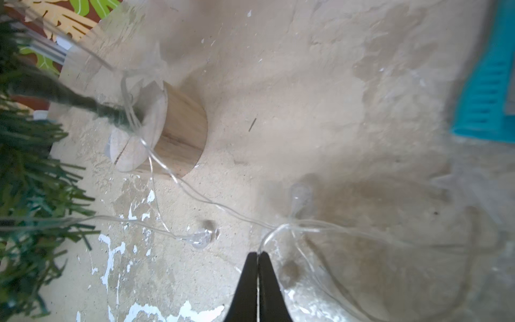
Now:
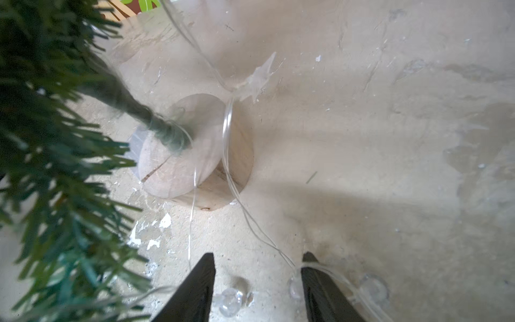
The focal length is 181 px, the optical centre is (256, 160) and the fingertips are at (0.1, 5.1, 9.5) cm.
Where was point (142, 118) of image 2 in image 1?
[88, 107]
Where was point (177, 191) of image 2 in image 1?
[138, 162]
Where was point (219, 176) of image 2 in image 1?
[169, 141]
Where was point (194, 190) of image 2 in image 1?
[149, 158]
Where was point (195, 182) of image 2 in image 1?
[148, 151]
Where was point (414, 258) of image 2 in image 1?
[331, 164]
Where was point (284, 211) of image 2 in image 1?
[234, 159]
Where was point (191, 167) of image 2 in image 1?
[145, 140]
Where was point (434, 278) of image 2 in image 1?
[345, 175]
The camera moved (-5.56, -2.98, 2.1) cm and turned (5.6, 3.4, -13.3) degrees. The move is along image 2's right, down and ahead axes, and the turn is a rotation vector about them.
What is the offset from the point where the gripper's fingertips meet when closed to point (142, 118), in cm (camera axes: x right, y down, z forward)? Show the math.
Match in image 1: (88, 107)
Lens distortion: small
With the camera's turn undone = (88, 107) rotated by (-5.6, -3.4, 13.3) degrees = (89, 84)
Shift in x = 89 - 142 = -53 px
Pixels from centre = 89 - 256 = -167 px
Depth = (focal length * move right - pixels from centre * move ahead) / shift = (181 * (-5.56) - (-167) * 2.1) / (-53) = (-1006.36 - (-350.7)) / (-53) = -655.66 / (-53) = 12.4 cm
Right of the camera ≈ -7.8 cm
Down from the camera ≈ -2.7 cm
Offset = (right, down, depth) - fingertips = (-7.8, -2.7, 12.4) - (0.1, 5.1, 9.5) = (-7.9, -7.8, 2.9) cm
Between the fingers? no
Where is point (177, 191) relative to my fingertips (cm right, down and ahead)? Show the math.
Match in image 1: (138, 162)
Lens distortion: small
With the camera's turn undone = (138, 162) rotated by (-5.6, -3.4, 13.3) degrees = (123, 150)
Shift in x = 123 - 177 = -54 px
Pixels from centre = 123 - 256 = -133 px
Depth = (focal length * move right - pixels from centre * move ahead) / shift = (181 * (-5.56) - (-133) * 2.1) / (-54) = (-1006.36 - (-279.3)) / (-54) = -727.06 / (-54) = 13.5 cm
Right of the camera = (x - centre x) * depth / focal length = (177 - 256) * 13.5 / 181 = -5.9 cm
Down from the camera = (y - centre y) * depth / focal length = (191 - 160) * 13.5 / 181 = 2.3 cm
Offset = (right, down, depth) - fingertips = (-5.9, 2.3, 13.5) - (0.1, 5.1, 9.5) = (-6.0, -2.8, 4.0) cm
Between the fingers? no
